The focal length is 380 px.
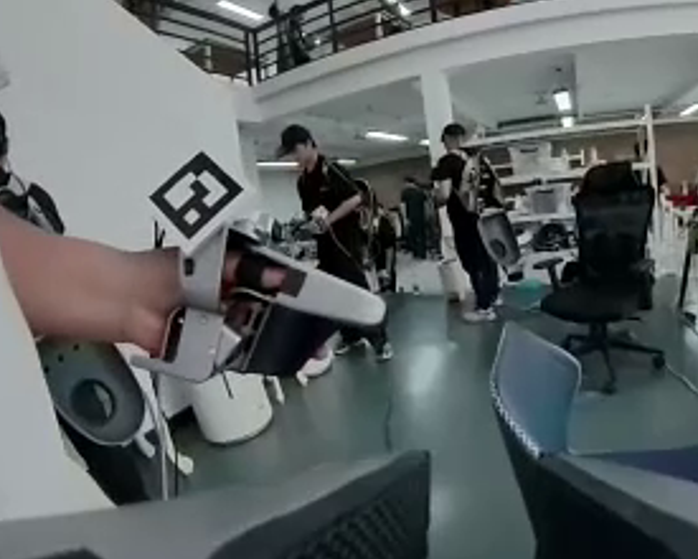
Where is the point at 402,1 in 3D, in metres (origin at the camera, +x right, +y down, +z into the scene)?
(0.408, -3.177, 3.862)

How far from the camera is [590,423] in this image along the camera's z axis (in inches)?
55.63

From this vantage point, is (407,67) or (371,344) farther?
(407,67)

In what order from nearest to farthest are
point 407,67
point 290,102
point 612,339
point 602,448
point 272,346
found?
point 272,346 < point 602,448 < point 612,339 < point 407,67 < point 290,102

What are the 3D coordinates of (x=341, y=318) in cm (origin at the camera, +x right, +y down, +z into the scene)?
(-0.6, 2.7, 27.4)

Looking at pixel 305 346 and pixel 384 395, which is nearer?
pixel 305 346

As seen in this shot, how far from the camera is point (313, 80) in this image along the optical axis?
4.435 meters

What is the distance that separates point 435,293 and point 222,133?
8.736 ft

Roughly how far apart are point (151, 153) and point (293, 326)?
7.636 ft

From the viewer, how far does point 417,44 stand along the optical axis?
139.66 inches

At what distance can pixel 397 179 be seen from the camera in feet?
21.727

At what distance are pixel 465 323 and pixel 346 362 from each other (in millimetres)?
1036

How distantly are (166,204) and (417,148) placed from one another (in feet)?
21.916

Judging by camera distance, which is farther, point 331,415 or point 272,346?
point 331,415

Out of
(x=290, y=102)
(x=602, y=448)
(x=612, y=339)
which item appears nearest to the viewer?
(x=602, y=448)

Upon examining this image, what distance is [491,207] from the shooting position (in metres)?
2.696

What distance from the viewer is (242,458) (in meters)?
1.971

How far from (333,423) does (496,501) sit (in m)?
1.076

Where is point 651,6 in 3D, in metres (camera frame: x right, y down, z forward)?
(2.429, -2.484, 2.204)

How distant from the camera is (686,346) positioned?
166.1 centimetres

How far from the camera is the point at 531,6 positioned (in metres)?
2.802

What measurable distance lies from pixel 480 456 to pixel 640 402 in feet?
2.666

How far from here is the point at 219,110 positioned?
2.782 metres
